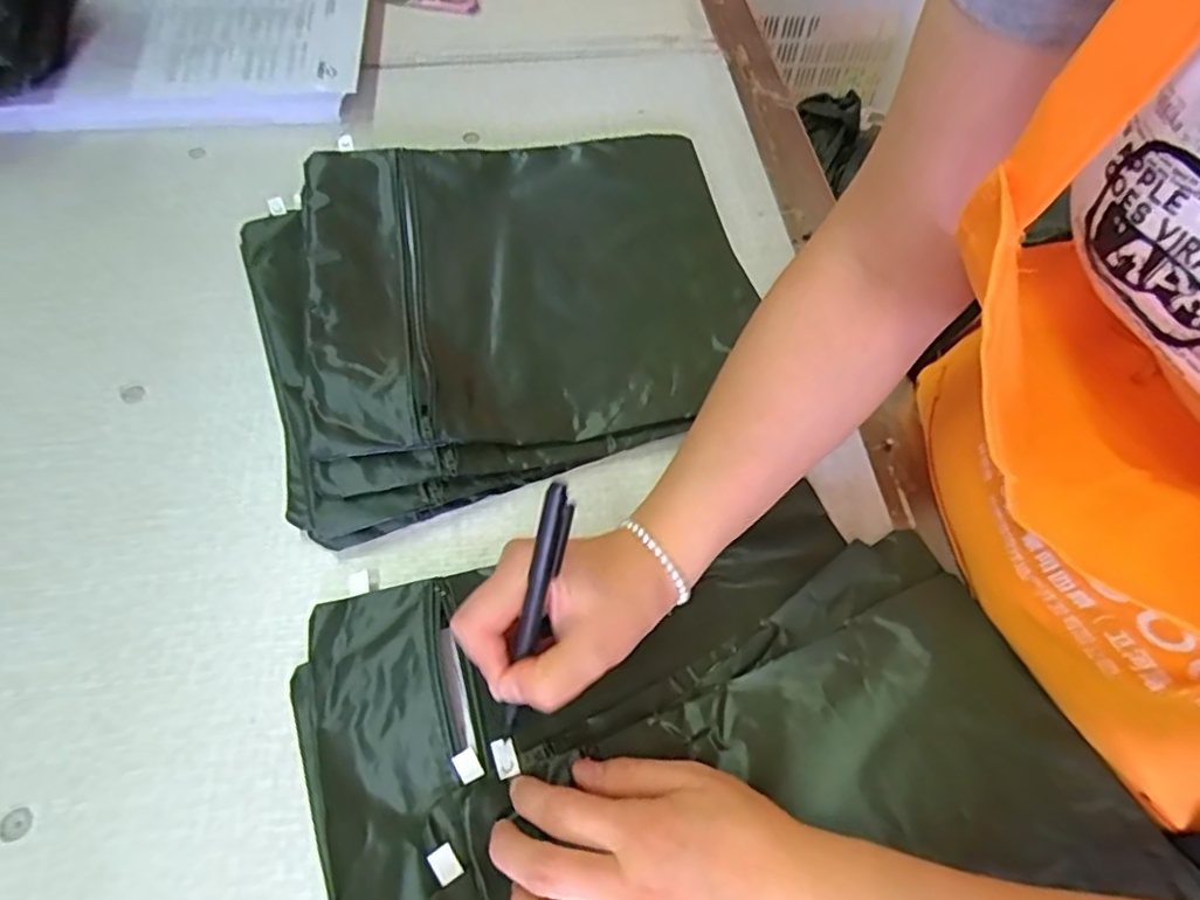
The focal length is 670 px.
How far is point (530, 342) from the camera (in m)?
0.440
